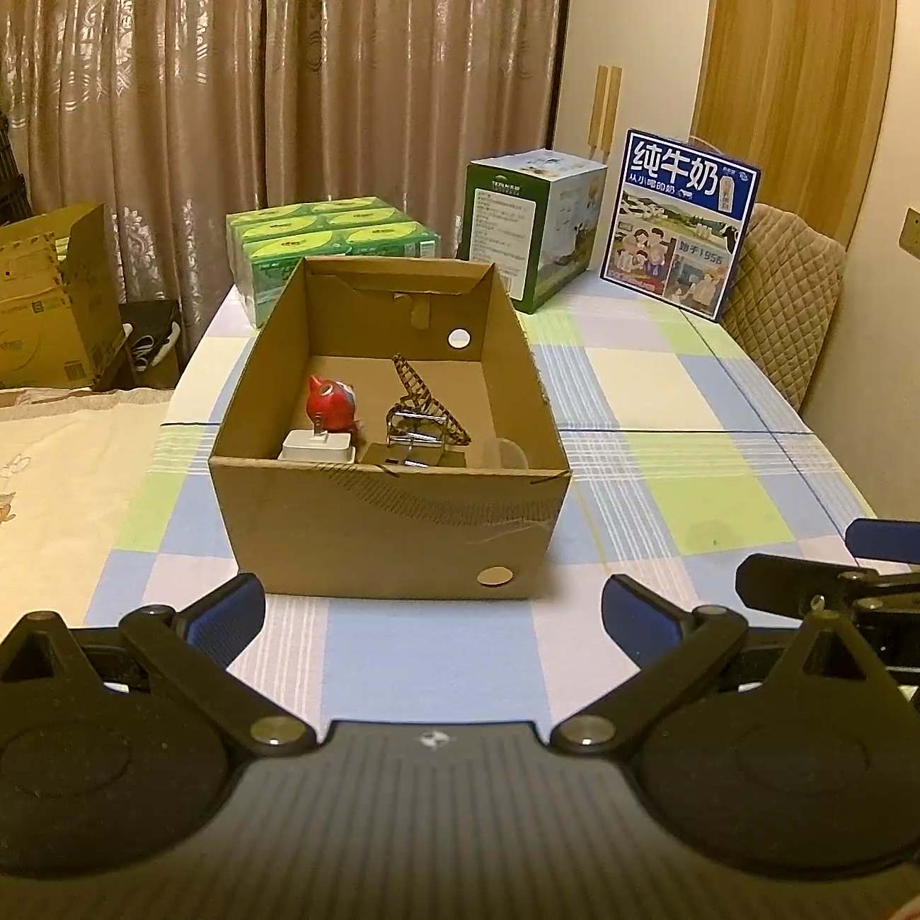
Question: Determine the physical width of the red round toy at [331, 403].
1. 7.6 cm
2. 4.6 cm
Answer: 2

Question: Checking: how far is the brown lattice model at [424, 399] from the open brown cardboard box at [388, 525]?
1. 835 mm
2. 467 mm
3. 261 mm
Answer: 3

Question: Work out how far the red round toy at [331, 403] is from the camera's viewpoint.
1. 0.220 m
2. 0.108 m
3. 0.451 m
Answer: 3

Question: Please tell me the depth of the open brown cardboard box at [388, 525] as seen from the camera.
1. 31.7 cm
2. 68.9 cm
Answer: 1

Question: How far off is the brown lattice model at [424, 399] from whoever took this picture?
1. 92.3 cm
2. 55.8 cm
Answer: 2

